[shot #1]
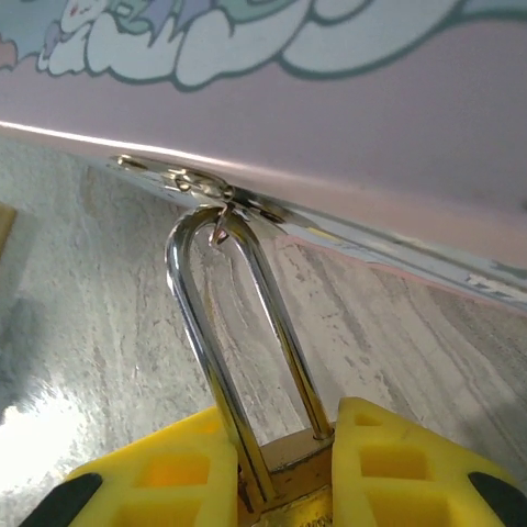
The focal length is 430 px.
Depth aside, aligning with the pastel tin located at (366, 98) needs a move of 1 centimeter right and 7 centimeters up.
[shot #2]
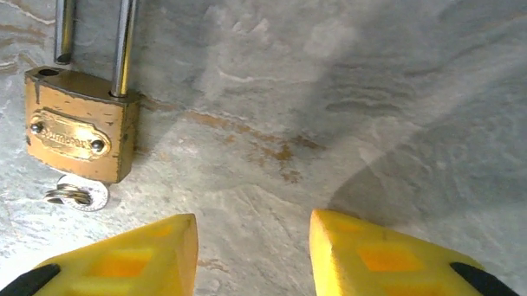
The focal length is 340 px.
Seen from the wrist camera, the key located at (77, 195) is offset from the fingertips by 6 centimeters left.
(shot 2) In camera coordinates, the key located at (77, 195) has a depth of 11 centimeters.
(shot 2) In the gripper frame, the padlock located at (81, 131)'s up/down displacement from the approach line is 3 centimeters up.
